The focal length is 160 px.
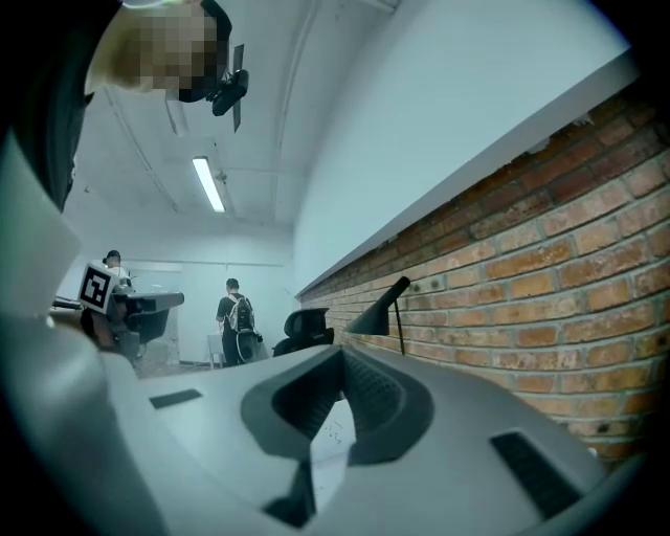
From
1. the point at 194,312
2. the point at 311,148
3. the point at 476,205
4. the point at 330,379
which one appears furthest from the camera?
the point at 194,312

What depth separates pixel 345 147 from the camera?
919 millimetres

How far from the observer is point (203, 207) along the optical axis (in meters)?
3.058

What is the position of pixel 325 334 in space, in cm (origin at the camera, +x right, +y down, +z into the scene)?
(-7.8, 45.1, 98.1)

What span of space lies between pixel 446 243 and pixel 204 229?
4.543 metres

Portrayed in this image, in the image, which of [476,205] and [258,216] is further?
[258,216]

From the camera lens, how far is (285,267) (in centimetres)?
353.8

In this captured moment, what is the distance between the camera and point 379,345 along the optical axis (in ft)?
2.513

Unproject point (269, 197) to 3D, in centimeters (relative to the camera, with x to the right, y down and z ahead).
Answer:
(-137.1, -139.1, 291.4)

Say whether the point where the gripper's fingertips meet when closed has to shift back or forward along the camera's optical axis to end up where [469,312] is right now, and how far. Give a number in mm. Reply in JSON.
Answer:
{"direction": "forward", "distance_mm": 265}

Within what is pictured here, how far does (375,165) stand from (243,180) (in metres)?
2.814

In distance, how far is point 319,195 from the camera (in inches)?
59.33

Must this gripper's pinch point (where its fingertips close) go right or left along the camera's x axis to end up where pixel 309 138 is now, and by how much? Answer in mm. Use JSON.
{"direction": "left", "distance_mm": 364}

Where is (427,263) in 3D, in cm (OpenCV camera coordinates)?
(33.2, -0.9, 53.0)

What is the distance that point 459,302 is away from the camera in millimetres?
407

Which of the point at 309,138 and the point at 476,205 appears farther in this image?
the point at 309,138

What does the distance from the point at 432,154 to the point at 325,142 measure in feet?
4.958

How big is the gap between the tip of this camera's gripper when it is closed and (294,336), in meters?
0.830

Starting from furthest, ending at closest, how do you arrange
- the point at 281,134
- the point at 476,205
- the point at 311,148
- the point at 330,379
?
the point at 311,148 → the point at 281,134 → the point at 476,205 → the point at 330,379

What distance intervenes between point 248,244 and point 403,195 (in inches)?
147.78

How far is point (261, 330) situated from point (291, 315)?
109.37 inches

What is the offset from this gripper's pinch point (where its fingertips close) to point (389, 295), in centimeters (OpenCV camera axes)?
(19.9, 5.6, 44.4)

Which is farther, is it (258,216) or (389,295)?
(258,216)

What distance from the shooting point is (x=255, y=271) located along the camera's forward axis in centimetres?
331.9

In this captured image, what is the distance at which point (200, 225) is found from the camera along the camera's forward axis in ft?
10.206

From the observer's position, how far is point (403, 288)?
1.889 ft

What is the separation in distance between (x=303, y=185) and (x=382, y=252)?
2.405 m
